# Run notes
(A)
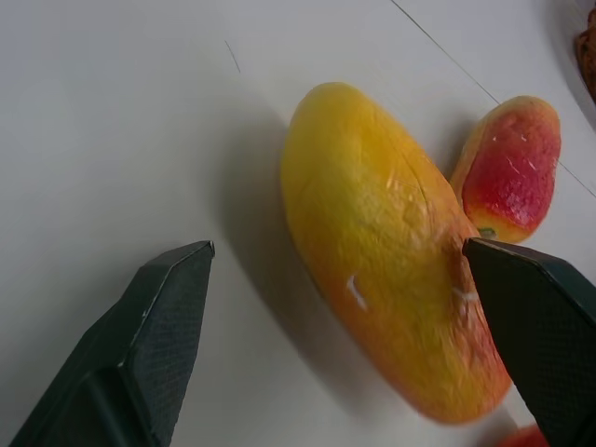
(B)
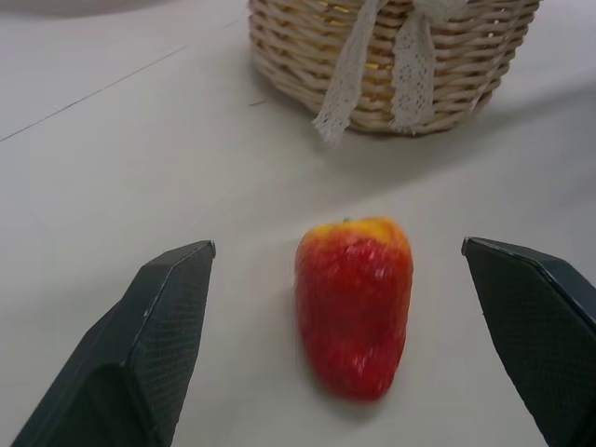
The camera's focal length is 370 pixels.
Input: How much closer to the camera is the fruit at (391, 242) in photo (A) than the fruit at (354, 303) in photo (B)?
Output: 38 millimetres
